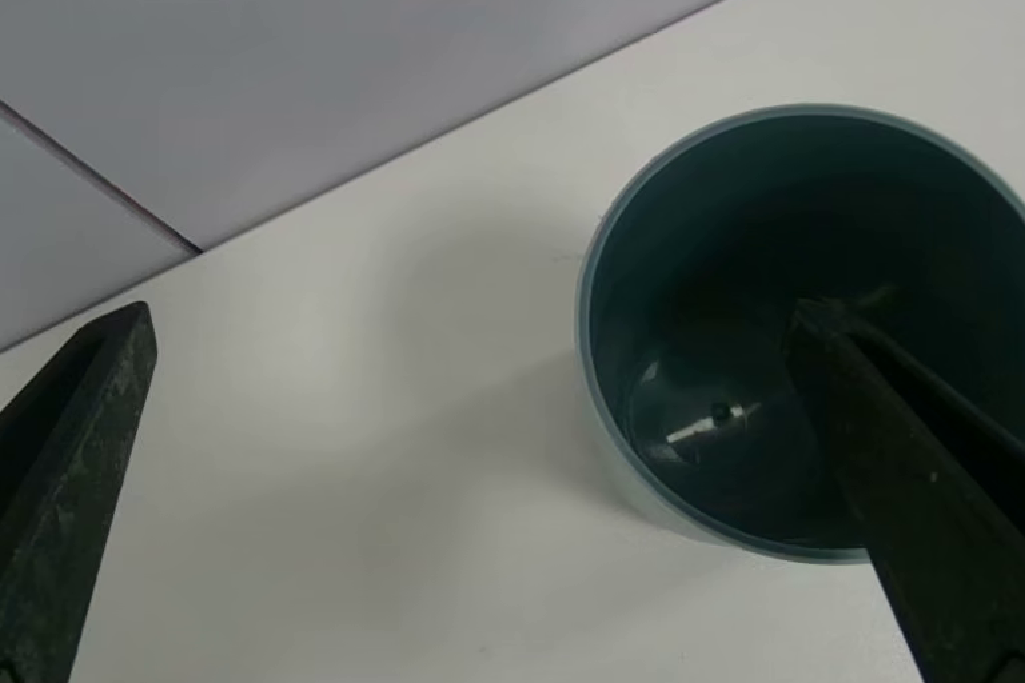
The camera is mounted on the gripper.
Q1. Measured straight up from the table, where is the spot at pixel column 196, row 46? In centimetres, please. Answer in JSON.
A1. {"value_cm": 9.2}

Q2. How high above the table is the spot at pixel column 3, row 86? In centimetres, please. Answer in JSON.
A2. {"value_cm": 10.9}

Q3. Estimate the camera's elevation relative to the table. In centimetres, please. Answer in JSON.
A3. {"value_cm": 24.8}

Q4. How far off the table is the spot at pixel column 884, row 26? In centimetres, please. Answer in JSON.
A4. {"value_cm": 0.0}

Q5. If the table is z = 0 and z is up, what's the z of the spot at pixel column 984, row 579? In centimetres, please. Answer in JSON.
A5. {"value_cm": 15.3}

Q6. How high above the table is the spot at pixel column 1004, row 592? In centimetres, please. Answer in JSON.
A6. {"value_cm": 15.6}

